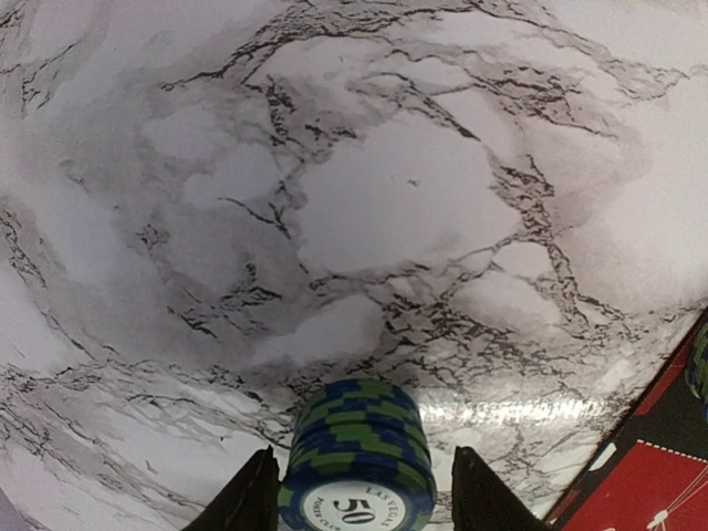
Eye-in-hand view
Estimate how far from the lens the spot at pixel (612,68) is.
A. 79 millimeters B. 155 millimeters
A

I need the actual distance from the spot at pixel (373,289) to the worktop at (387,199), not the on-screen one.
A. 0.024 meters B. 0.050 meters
A

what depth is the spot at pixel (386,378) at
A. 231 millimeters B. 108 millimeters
B

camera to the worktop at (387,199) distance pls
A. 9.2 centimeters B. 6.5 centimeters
A

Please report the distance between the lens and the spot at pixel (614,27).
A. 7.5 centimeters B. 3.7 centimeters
A

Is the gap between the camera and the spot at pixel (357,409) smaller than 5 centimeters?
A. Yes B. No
B

